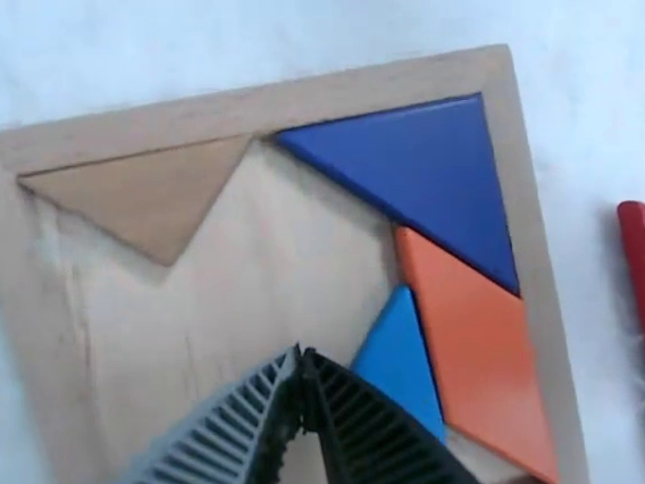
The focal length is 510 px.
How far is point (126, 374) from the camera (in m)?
0.116
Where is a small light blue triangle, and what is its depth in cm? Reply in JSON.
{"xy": [399, 358], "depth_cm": 11.8}
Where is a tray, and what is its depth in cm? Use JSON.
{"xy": [252, 108], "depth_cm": 11.1}
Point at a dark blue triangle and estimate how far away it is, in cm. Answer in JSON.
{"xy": [421, 170], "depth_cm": 11.7}
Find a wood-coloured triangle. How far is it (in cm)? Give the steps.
Position in the image: (150, 199)
Endpoints: (136, 155), (155, 259)
Size in the image = √((155 - 136)² + (259 - 155)²) = 106 px
True size ≈ 2.2 cm
Depth = focal length × true size / size in the image = 510 × 2.2 / 106 = 10.6 cm
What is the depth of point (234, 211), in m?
0.118
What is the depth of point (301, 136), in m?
0.112
